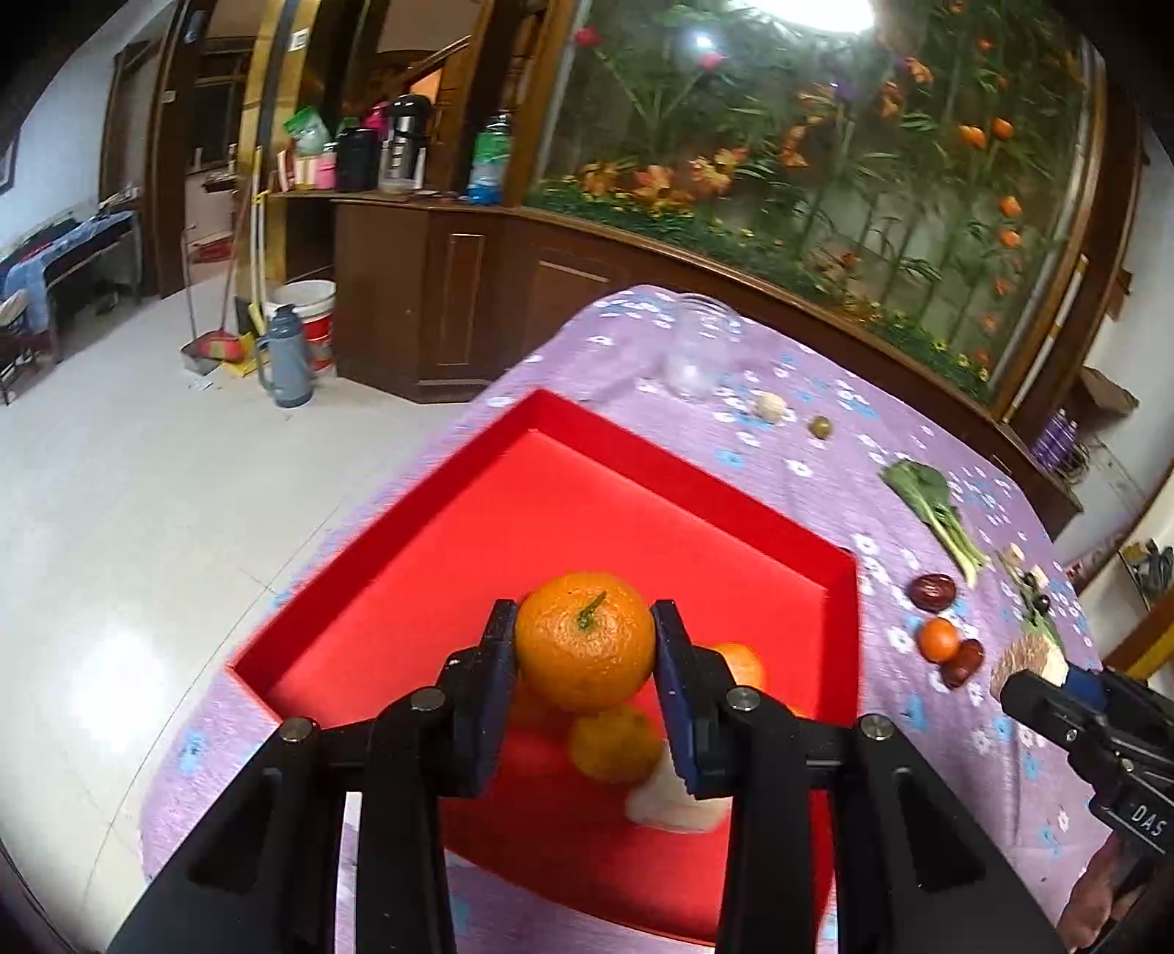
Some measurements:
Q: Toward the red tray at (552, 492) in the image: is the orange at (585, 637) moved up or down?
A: Up
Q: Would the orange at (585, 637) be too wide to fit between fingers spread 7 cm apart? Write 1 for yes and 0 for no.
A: 0
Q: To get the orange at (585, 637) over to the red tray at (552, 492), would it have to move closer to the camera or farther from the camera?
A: Farther
